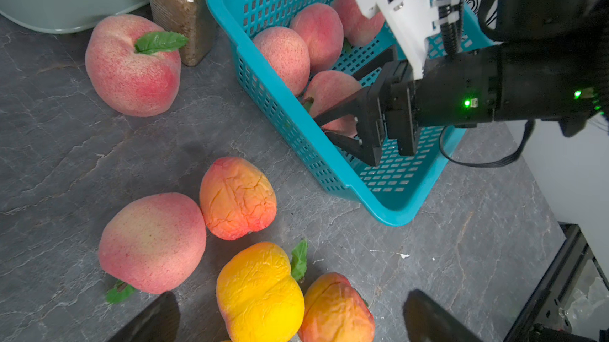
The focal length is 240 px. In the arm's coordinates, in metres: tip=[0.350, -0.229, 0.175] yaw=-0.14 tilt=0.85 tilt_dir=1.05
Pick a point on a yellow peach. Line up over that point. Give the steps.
Yellow peach: pixel (260, 298)
Where the gripper would land: (238, 273)
Offset right in the image ≈ 0.015 m
Offset up in the image ≈ -0.016 m
Image right, in the arm's axes = (cos(yaw), sin(yaw)) = (cos(-0.14), sin(-0.14)) = (0.990, -0.140)
Image up, in the arm's axes = (-sin(yaw), cos(yaw)) = (0.140, 0.990)
Move = offset right × image right + offset up × image up = 0.015 × (0.990, -0.140) + (-0.016) × (0.140, 0.990) = (0.013, -0.018) m
Goal = tip + move = (0.350, -0.229) + (0.013, -0.018) = (0.363, -0.247) m
Distance to move = √(0.013² + (-0.018)²) = 0.022 m
Already lined up (within 0.02 m)? 0.022 ≥ 0.02, so no
